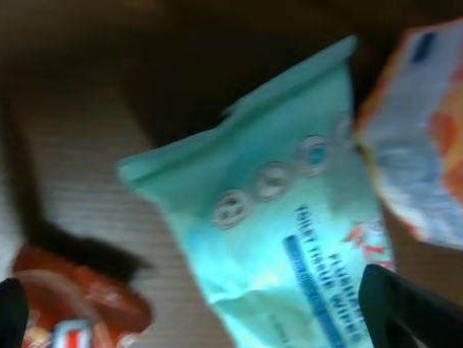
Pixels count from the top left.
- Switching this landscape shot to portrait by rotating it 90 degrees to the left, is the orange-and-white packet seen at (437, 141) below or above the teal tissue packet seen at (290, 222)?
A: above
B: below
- A: above
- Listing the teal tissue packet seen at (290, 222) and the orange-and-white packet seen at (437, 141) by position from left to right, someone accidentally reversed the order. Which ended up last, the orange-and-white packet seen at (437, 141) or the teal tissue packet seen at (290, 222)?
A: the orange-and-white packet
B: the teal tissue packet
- B: the teal tissue packet
